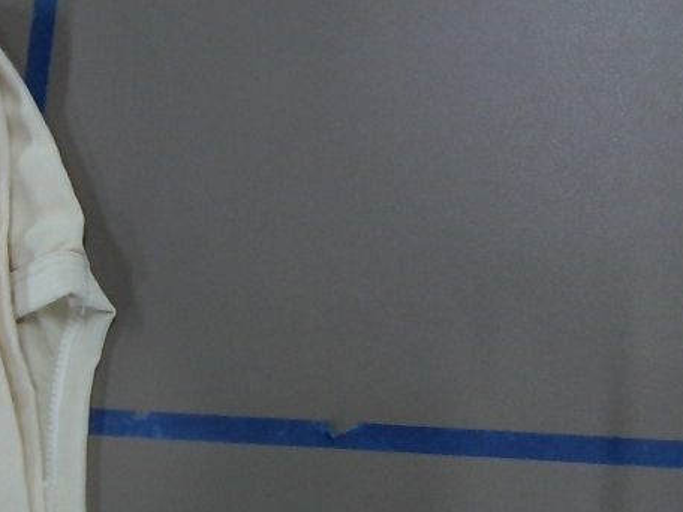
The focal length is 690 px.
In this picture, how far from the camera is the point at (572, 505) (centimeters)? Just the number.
24.1
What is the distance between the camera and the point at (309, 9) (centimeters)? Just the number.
28.8
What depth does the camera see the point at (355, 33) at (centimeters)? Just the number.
28.3
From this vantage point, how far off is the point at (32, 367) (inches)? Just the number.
10.8
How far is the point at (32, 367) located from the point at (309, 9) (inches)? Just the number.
7.0
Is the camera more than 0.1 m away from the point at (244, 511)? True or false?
True.
